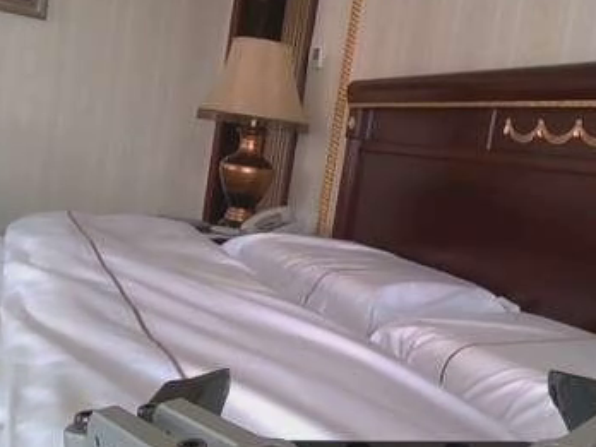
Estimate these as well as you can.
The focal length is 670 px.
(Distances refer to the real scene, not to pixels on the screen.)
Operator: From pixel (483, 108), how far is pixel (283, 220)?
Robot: 0.94 m
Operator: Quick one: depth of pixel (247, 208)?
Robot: 2.65 m
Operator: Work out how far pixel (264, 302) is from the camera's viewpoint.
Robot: 1.00 m
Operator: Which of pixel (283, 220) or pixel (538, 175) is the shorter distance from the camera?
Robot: pixel (538, 175)
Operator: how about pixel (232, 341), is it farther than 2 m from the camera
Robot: no
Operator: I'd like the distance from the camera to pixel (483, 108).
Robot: 1.63 m
